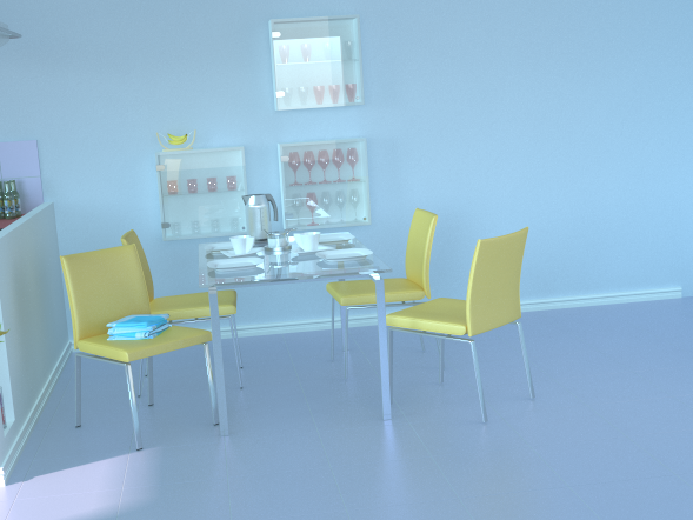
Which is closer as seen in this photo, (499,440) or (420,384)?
(499,440)

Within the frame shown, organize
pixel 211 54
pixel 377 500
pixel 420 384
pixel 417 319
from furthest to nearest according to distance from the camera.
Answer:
1. pixel 211 54
2. pixel 420 384
3. pixel 417 319
4. pixel 377 500

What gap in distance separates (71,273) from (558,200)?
2.82 metres

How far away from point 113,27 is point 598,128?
8.62 ft

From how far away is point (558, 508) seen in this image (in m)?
3.10

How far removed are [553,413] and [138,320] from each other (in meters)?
1.64

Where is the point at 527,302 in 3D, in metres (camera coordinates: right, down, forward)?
(1.00, 0.24, 5.80)

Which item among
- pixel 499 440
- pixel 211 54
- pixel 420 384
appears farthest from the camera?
pixel 211 54

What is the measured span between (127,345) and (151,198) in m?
1.70

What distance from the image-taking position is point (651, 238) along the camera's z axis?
586 centimetres

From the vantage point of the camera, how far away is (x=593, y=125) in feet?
18.8

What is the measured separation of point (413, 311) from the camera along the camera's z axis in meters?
4.19

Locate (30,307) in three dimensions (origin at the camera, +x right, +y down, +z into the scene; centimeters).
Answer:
(-135, 20, 442)

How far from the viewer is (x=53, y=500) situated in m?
3.40

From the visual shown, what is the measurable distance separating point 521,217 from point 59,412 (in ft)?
8.87

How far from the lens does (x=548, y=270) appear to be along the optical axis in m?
5.80

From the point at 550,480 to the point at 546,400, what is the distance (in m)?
0.87

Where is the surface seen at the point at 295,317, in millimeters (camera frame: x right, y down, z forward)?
(-274, 310, 5645)

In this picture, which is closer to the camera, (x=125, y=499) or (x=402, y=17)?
(x=125, y=499)

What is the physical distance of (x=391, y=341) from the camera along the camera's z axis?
4159 mm

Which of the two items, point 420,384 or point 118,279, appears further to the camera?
point 420,384

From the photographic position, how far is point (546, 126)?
5681mm

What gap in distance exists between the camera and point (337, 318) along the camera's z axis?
5667 mm
